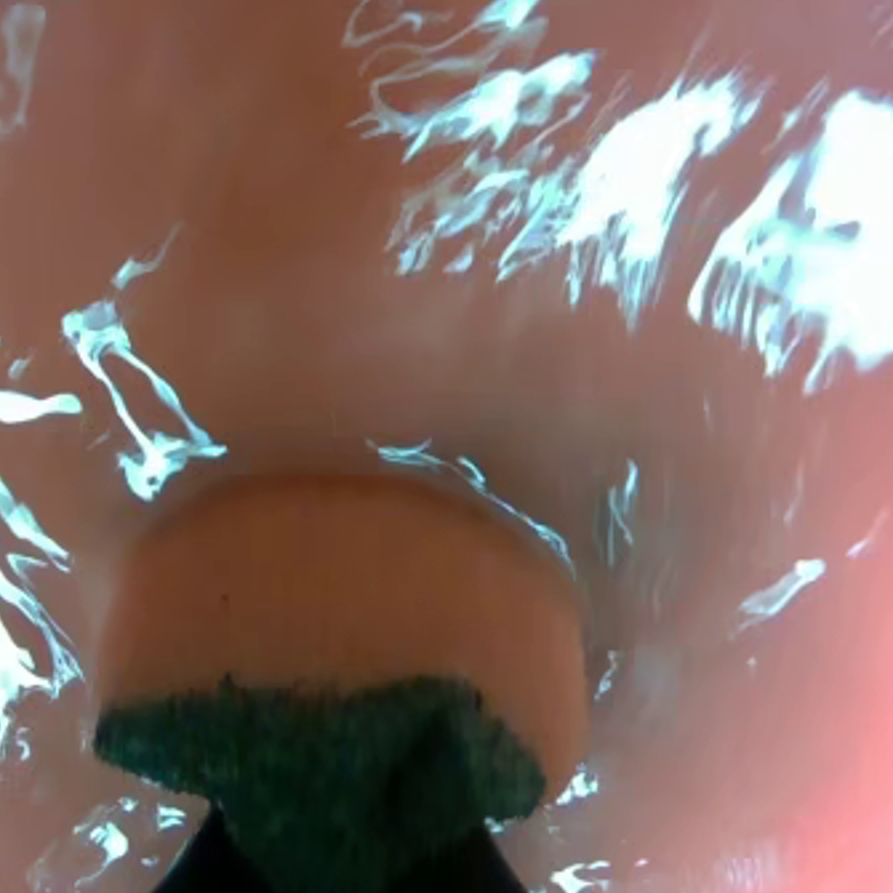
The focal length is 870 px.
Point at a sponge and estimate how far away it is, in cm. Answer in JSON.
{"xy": [337, 662], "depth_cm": 7.9}
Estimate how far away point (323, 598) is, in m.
0.082
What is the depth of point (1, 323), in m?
0.080
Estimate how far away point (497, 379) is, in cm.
8.2
